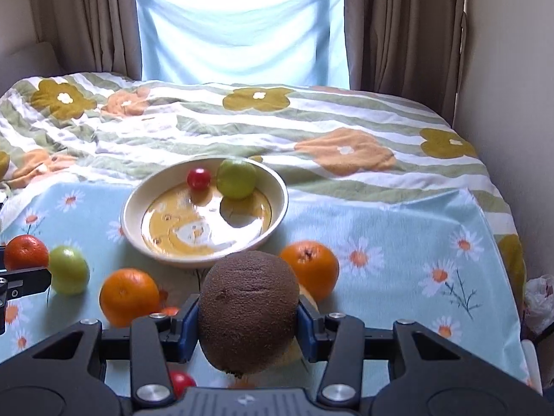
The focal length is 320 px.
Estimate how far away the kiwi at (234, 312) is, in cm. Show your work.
Physical size ~ 3.8 cm
Opposite edges: (199, 308), (295, 319)
Size in pixels = sqrt((295 - 199)**2 + (319 - 308)**2) = 97 px
Depth = focal length * physical size / size in pixels = 320 * 3.8 / 97 = 12.5 cm
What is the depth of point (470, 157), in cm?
74.9
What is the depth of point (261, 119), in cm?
101.6
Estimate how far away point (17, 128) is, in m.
0.988
